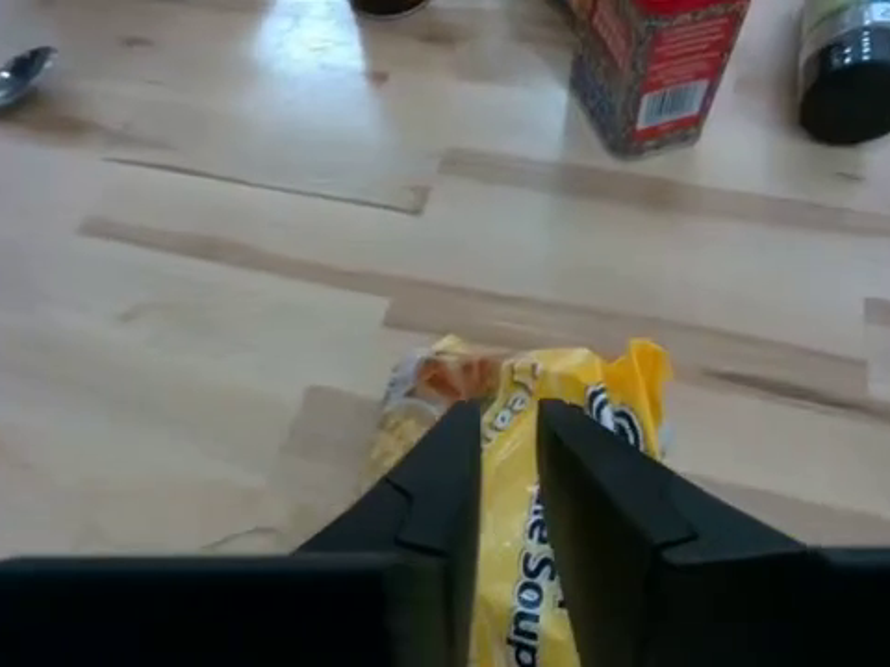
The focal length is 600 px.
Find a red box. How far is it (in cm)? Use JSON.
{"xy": [657, 43], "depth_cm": 22.4}
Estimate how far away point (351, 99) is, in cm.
30.5
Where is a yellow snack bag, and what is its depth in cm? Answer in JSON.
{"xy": [451, 373], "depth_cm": 18.8}
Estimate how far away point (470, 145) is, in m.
0.28
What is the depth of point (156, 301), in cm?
25.7
